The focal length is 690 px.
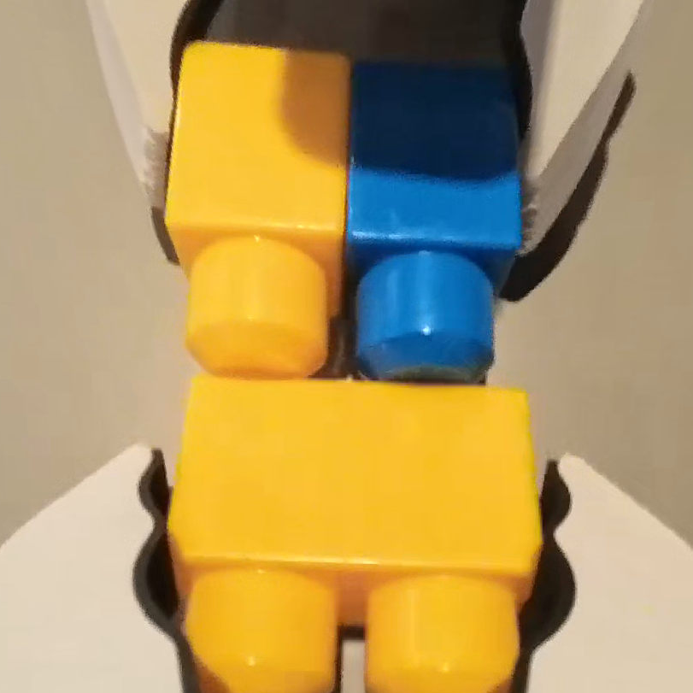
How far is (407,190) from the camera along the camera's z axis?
13.3cm

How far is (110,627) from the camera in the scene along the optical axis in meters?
0.079

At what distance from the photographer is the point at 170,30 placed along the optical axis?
5.63 inches

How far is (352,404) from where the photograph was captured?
12.2 cm

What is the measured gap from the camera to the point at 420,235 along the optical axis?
129mm

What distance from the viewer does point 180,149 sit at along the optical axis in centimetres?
13.6

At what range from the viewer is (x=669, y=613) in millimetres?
82

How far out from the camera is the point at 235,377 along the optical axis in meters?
0.130

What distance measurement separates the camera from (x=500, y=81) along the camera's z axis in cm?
14.4
